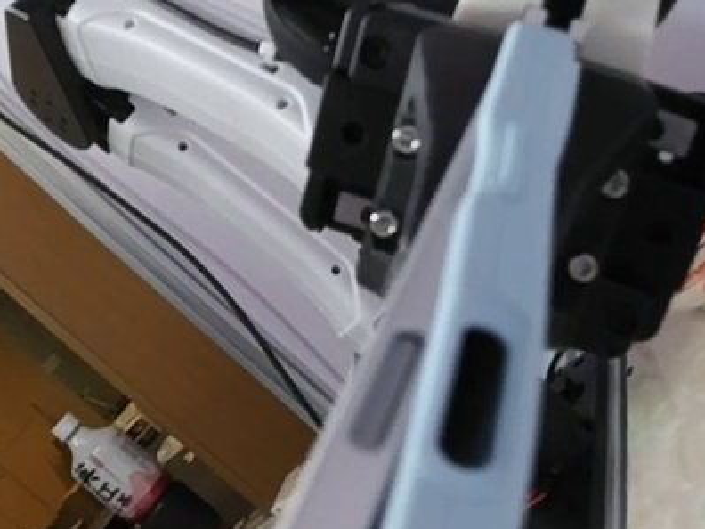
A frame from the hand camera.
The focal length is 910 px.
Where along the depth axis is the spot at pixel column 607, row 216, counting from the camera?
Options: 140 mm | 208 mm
208 mm
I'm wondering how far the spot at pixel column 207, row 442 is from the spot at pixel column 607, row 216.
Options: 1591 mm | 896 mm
1591 mm
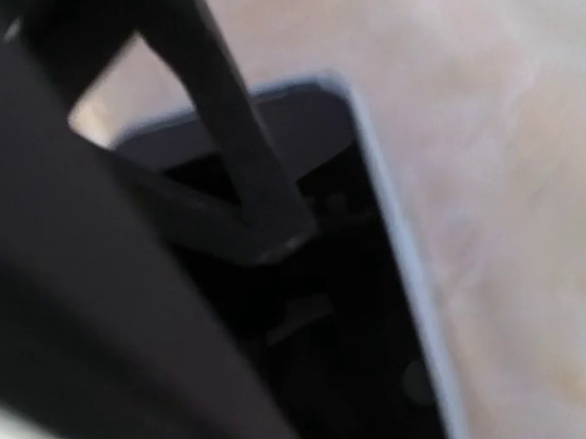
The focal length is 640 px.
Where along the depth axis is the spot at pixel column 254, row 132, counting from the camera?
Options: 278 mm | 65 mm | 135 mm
135 mm
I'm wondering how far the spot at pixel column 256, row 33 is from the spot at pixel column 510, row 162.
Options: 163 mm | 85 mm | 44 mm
85 mm
